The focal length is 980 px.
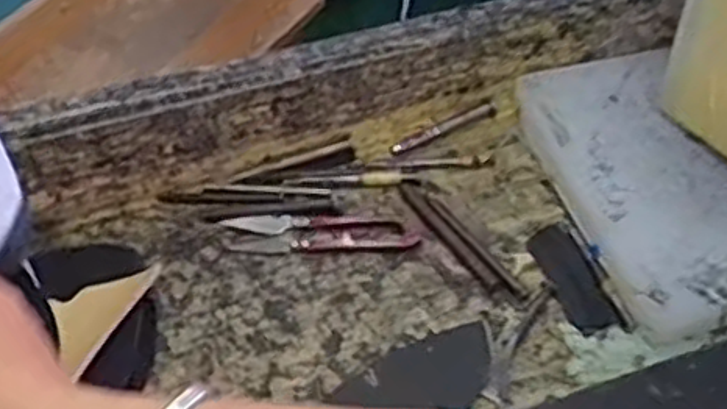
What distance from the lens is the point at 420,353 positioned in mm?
535

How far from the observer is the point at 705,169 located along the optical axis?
0.60 meters

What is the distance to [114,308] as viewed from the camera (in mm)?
521

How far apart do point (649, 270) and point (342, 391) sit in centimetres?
18.4

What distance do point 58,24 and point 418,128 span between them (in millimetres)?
589

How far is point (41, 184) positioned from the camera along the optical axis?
1.829 feet

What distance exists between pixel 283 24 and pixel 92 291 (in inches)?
22.09

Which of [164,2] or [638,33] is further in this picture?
[164,2]

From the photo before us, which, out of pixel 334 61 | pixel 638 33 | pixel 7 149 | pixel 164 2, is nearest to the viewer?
pixel 7 149

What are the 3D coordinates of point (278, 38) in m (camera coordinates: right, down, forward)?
(-0.090, -0.175, 1.026)

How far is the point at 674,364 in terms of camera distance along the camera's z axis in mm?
511

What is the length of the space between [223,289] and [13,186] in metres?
0.13

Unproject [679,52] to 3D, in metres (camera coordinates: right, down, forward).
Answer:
(0.186, -0.090, 0.575)

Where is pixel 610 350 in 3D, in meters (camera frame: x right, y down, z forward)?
(0.138, 0.081, 0.546)

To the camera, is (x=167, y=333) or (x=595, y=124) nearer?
(x=167, y=333)

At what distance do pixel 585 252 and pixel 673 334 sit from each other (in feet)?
0.23

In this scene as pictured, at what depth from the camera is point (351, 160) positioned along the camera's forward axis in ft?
2.05

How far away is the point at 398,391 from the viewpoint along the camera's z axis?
0.52 m

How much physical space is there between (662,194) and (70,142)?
1.137 ft

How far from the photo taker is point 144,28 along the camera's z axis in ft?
3.48

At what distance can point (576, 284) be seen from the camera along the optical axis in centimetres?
56.8

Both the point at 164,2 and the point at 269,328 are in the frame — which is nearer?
the point at 269,328

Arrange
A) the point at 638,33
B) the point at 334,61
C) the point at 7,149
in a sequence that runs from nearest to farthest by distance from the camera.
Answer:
the point at 7,149 < the point at 334,61 < the point at 638,33
